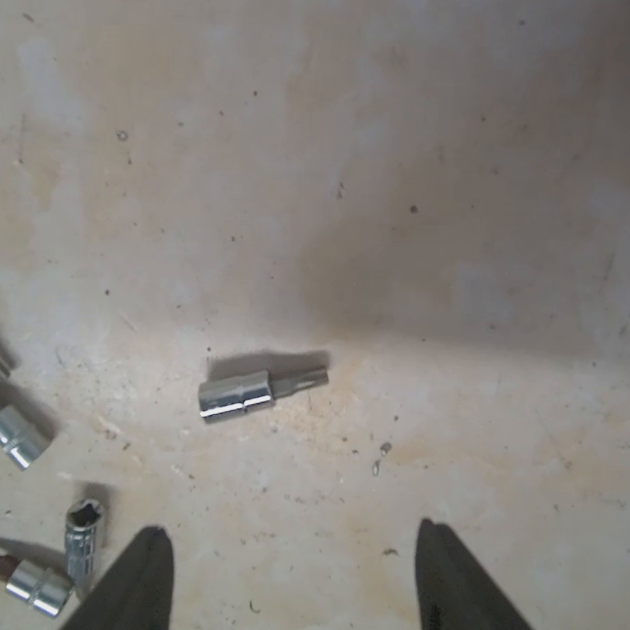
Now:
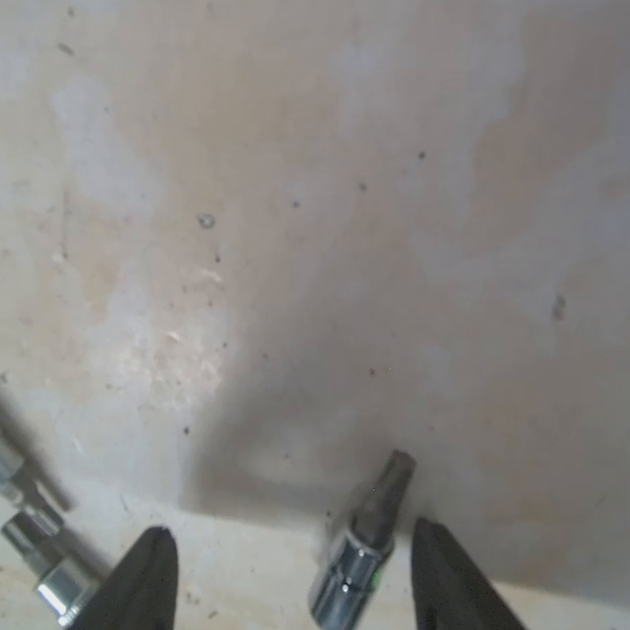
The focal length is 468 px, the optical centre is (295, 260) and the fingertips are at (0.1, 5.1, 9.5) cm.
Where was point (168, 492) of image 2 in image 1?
[93, 344]
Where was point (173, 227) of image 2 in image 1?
[99, 140]
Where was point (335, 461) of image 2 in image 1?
[212, 307]
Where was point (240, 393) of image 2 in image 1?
[145, 260]
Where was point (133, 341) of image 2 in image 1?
[69, 225]
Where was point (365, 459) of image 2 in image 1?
[231, 303]
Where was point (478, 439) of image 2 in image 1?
[301, 282]
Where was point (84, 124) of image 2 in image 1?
[38, 67]
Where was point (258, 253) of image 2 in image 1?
[156, 157]
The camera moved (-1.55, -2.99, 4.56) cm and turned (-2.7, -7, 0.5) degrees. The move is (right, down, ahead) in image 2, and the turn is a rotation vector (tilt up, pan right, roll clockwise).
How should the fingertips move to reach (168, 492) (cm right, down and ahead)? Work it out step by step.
Same point in image 1: (93, 344)
Lens distortion: small
With the camera's turn undone = (93, 344) rotated by (2.7, 7, -0.5) degrees = (160, 320)
Shift in y = 320 - 492 = -172 px
Pixels from centre = 320 - 260 = 60 px
Depth = (focal length * move down - pixels from centre * move ahead) / shift = (468 * (-2.99) - 60 * 4.56) / (-172) = (-1399.32 - 273.6) / (-172) = -1672.92 / (-172) = 9.7 cm
Right of the camera: about -2.6 cm
Down from the camera: about 4.5 cm
Offset = (right, down, depth) - fingertips = (-2.6, 4.5, 9.7) - (0.1, 5.1, 9.5) = (-2.7, -0.6, 0.2) cm
Between the fingers? maybe
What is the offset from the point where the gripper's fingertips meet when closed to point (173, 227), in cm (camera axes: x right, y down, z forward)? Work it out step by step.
Same point in image 1: (99, 140)
Lens distortion: small, but non-square pixels can throw off triangulation
Depth: about 8.3 cm
Right of the camera = (x - centre x) * depth / focal length = (173 - 295) * 8.3 / 468 = -2.2 cm
Down from the camera = (y - centre y) * depth / focal length = (227 - 260) * 8.3 / 468 = -0.6 cm
Offset = (right, down, depth) - fingertips = (-2.2, -0.6, 8.3) - (0.1, 5.1, 9.5) = (-2.3, -5.7, -1.2) cm
Between the fingers? no
